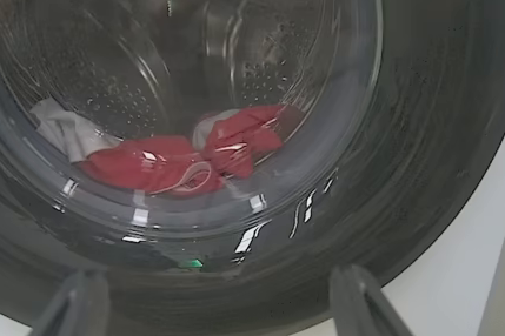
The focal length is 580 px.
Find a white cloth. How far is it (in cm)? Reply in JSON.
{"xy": [68, 130], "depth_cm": 47.6}
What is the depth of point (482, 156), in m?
0.425
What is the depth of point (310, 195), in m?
0.496
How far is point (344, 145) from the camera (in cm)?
47.8
